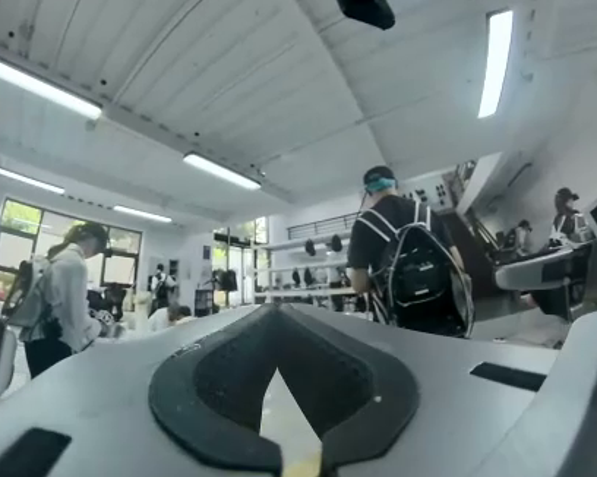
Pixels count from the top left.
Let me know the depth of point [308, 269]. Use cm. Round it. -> approx. 339 cm
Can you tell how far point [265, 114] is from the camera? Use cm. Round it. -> approx. 206 cm
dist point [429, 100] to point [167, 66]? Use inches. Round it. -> approx. 106 in
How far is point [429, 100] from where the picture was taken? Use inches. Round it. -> approx. 79 in
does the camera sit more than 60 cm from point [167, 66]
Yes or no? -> yes
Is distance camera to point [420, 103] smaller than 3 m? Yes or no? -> yes
